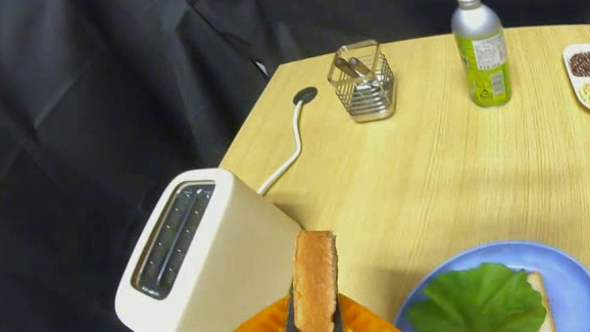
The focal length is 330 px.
Determine whether the blue plate located at [577, 303] is positioned farther from the camera than the point at [402, 233].
a. Yes
b. No
Answer:
b
Determine whether the table located at [470, 181] is positioned farther from the camera than the leafy greens located at [478, 316].
a. No
b. Yes
Answer:
b
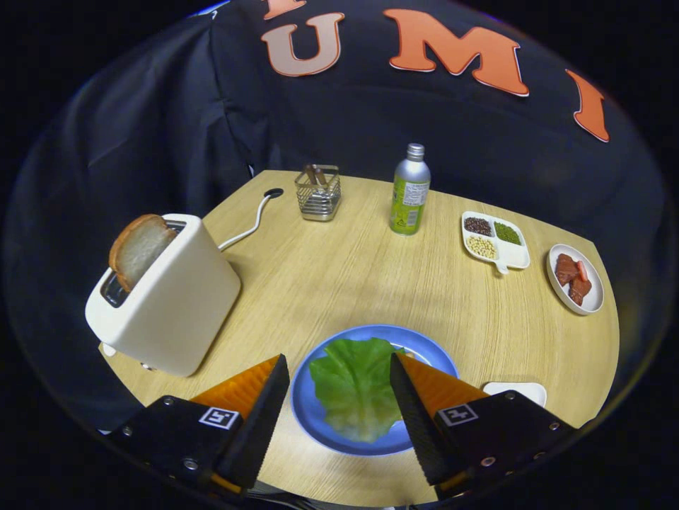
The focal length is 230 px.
Determine whether the blue plate located at [425, 347] is positioned farther from the camera than the cream toaster located at [175, 301].
a. Yes
b. No
Answer:
a
Determine whether the green bottle located at [410, 191] is positioned farther from the camera than the point at [187, 300].
a. Yes
b. No
Answer:
a
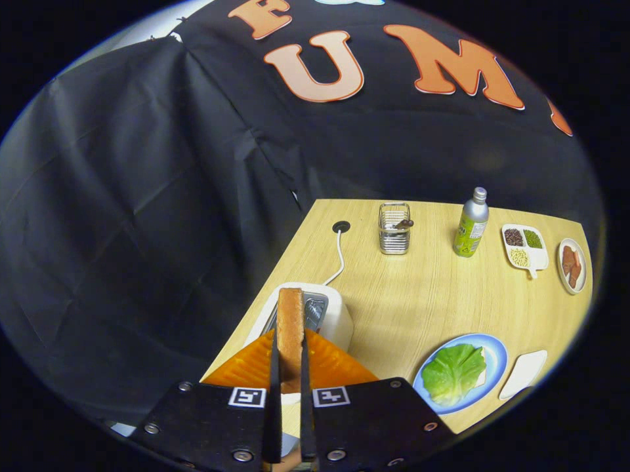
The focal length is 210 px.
Determine whether the white toaster located at [332, 320] is positioned farther from the camera than the green bottle located at [471, 223].
a. No
b. Yes
Answer:
a
Determine whether the point at [262, 378] is positioned farther from the camera than the wooden table located at [422, 295].
a. No
b. Yes
Answer:
a
